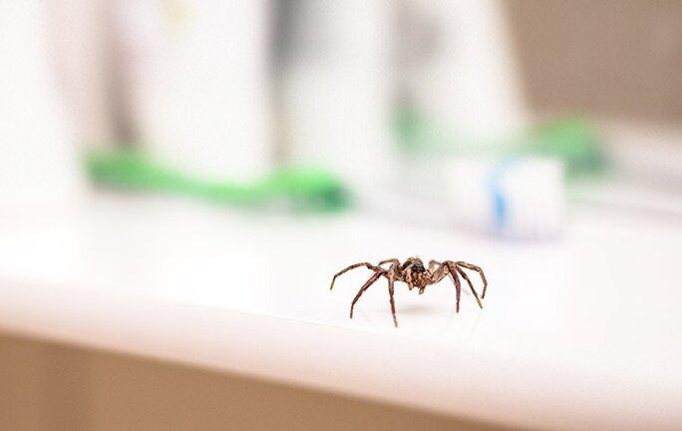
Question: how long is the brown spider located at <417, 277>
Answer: 0.035 m

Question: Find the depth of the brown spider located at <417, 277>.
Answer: 0.301 m

